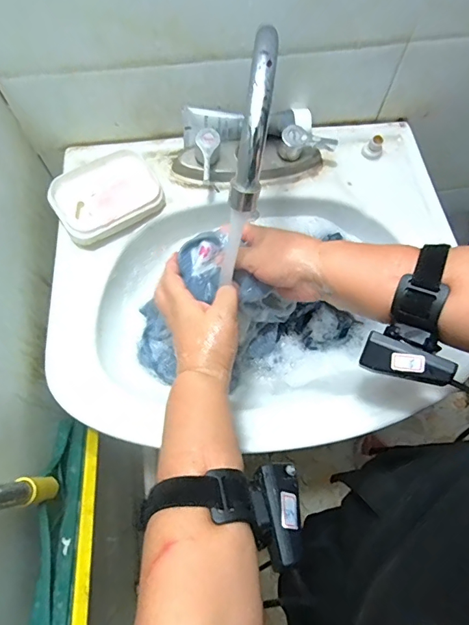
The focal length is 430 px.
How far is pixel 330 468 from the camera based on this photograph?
3.517 feet

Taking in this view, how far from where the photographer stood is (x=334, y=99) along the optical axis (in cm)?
52.5

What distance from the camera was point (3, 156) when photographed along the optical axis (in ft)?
1.455

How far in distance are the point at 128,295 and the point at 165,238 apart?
0.286 ft

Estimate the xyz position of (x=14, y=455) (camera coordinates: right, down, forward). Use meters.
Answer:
(-0.195, 0.127, 0.385)

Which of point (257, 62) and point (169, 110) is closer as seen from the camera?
point (257, 62)

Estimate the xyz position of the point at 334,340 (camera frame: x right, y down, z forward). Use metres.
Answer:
(0.127, 0.036, 0.551)

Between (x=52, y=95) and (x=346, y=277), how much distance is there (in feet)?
1.203

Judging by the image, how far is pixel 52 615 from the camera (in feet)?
1.177

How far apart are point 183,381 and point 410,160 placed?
0.420m

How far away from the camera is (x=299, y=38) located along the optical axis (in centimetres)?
43.9

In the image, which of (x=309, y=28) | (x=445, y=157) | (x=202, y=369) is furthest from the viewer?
(x=445, y=157)

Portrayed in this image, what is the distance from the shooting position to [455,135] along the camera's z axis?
0.651 meters

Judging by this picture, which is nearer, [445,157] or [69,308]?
[69,308]

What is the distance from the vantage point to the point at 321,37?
44.3 centimetres

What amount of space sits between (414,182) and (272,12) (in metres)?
0.266

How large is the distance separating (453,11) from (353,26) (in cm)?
10.3

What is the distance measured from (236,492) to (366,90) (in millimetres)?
479

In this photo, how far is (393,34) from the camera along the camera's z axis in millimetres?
454

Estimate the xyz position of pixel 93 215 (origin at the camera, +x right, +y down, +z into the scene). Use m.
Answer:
(-0.159, -0.109, 0.489)

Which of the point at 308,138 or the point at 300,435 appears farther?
the point at 308,138

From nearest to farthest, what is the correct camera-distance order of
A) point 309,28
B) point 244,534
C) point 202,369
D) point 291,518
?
point 244,534, point 291,518, point 202,369, point 309,28

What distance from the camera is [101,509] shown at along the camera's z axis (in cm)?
71.4
